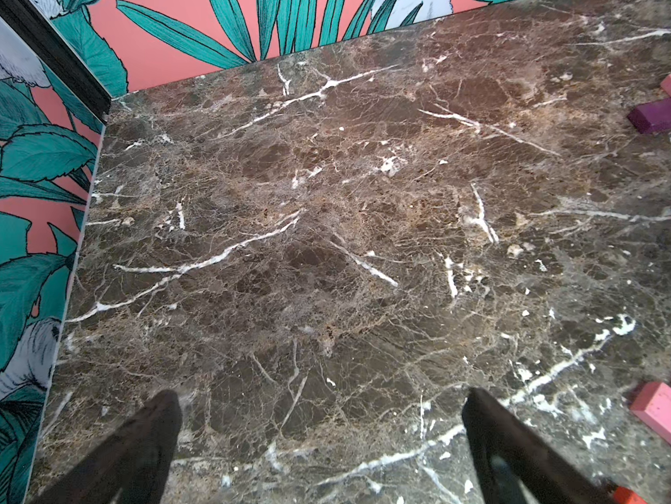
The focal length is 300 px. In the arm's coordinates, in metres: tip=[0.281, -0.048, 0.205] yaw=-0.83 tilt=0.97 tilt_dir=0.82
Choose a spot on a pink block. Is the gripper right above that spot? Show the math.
Pink block: at (659, 412)
Where the gripper would land: (345, 407)
Error right in the image ≈ 0.235 m
Error up in the image ≈ -0.005 m
Image right, in the arm's axes = (cos(yaw), sin(yaw)) = (cos(-0.83), sin(-0.83)) = (0.675, -0.738)
Image up, in the arm's axes = (-sin(yaw), cos(yaw)) = (0.738, 0.675)
Move = error right * image right + error up * image up = 0.235 * (0.675, -0.738) + (-0.005) * (0.738, 0.675) = (0.155, -0.177) m
Goal = tip + move = (0.281, -0.048) + (0.155, -0.177) = (0.436, -0.225) m
Length of the move = sqrt(0.155^2 + (-0.177)^2) = 0.235 m
Lined up (within 0.02 m)? 0.235 >= 0.02, so no
